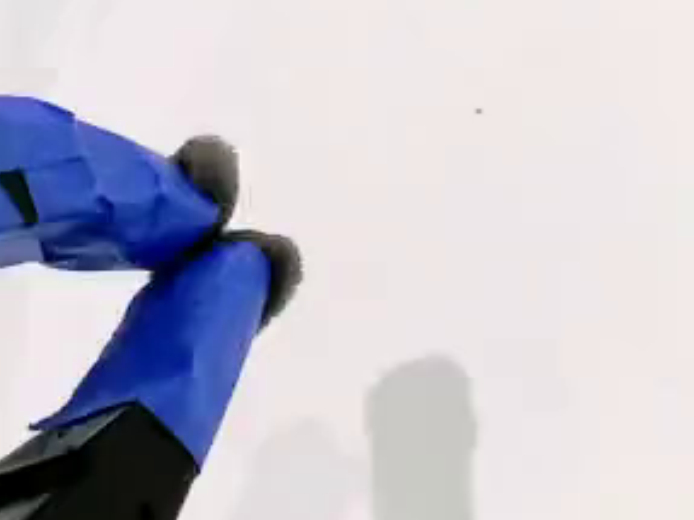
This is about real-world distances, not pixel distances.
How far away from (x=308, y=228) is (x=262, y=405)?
0.033m

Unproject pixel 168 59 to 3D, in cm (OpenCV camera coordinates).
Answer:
(-4.6, -5.1, 27.3)

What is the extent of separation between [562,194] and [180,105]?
124 mm

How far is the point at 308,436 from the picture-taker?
187mm

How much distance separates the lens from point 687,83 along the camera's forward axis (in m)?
0.150

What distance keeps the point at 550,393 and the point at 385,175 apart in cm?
5.6

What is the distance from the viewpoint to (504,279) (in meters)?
0.165

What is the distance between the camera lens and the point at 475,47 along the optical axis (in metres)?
0.186

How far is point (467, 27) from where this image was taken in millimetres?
189

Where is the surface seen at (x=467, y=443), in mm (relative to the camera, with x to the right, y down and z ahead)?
(17, 26, 161)

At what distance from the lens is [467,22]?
190mm

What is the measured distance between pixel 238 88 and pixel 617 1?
0.101 metres

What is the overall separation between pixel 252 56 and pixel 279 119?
2.4 cm

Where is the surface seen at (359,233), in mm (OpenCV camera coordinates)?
(2, -5, 194)

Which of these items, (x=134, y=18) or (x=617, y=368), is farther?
(x=134, y=18)

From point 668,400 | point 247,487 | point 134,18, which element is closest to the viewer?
point 668,400

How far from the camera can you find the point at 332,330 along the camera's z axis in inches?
7.51

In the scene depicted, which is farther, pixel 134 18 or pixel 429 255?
pixel 134 18

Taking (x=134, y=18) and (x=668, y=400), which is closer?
(x=668, y=400)

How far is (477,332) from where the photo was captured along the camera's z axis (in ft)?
0.544

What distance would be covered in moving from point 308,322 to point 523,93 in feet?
0.185

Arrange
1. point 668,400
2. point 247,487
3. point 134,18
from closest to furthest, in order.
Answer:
point 668,400 < point 247,487 < point 134,18

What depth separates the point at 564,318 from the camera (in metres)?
0.154
